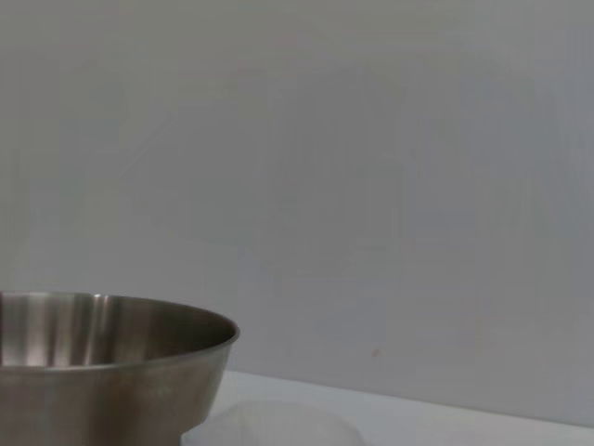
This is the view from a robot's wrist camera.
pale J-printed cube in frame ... No.
bowl position in the image ... (103, 367)
camera range to the spot at (238, 61) ... 56.5 centimetres.
the spot at (390, 190) to the spot at (119, 409) straight line ... 33.4 centimetres.
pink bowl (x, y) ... Not in this picture.
